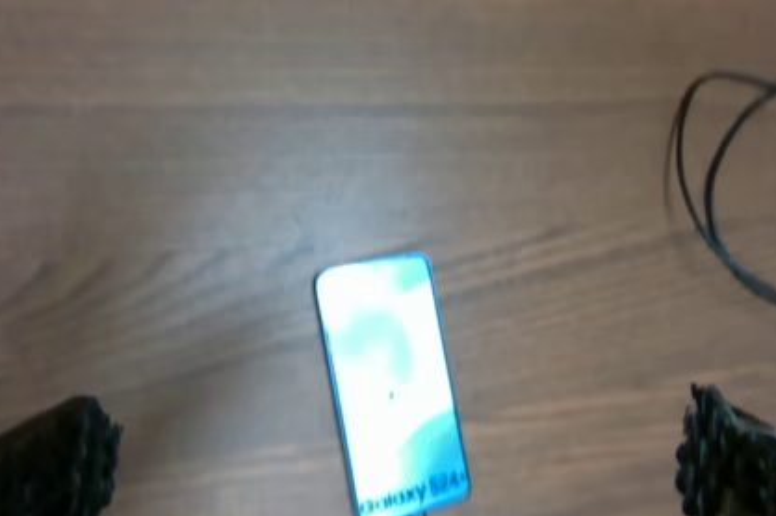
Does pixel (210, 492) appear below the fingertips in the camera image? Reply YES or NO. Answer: YES.
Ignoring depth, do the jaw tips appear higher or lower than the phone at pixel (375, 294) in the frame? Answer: In the frame, the jaw tips appear lower than the phone at pixel (375, 294).
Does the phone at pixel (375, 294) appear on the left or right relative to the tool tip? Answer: Should be left.
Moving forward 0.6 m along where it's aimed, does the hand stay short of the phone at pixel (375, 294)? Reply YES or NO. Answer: NO
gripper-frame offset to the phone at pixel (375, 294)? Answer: Move the gripper 0.018 m left, 0.139 m down and 0.247 m forward.
